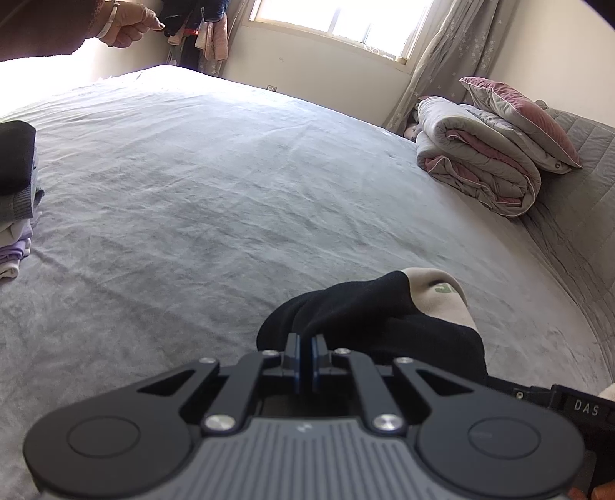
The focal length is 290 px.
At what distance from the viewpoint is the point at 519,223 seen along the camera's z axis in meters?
0.874

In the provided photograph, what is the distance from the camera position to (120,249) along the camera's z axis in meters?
0.266

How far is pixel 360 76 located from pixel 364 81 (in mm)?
58

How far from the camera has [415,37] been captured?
5.380ft

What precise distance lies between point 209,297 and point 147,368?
0.310 ft

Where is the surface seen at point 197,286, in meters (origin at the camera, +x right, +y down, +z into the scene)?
(-0.104, 0.015, 0.270)

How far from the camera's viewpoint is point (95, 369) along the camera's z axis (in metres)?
0.172

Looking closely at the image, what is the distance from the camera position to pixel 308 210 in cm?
44.0

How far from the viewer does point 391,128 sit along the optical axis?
79.96 inches

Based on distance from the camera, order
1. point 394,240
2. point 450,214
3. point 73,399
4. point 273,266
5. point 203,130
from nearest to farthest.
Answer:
point 73,399
point 273,266
point 394,240
point 203,130
point 450,214

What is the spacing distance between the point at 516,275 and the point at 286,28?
96.49 inches

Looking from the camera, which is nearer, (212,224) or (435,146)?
(212,224)

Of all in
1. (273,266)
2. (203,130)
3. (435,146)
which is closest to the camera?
(273,266)

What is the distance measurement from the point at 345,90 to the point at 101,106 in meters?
2.006

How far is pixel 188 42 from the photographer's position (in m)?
1.658

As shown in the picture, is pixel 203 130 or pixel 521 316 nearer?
pixel 521 316

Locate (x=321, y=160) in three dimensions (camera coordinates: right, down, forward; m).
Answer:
(0.043, -0.256, 0.635)

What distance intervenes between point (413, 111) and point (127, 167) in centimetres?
217.8

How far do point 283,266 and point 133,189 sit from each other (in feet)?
0.818

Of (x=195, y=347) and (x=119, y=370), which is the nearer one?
(x=119, y=370)

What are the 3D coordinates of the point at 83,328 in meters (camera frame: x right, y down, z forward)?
(-0.189, 0.050, 0.190)

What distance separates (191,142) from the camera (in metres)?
0.519

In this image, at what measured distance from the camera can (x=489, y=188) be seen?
2.827 feet
